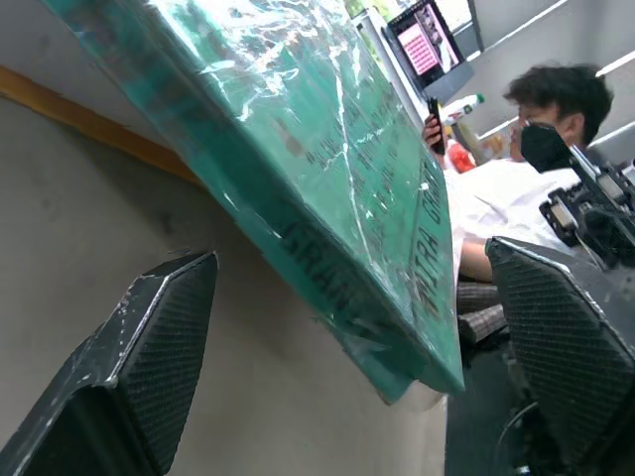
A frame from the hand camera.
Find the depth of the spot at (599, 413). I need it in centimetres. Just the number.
6.3
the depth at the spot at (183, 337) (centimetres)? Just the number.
7.9
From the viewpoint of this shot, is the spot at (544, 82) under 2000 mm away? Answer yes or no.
Yes
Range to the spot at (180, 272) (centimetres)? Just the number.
8.0
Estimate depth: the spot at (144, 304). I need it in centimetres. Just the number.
6.9
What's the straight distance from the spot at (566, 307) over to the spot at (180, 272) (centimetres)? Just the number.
7.5
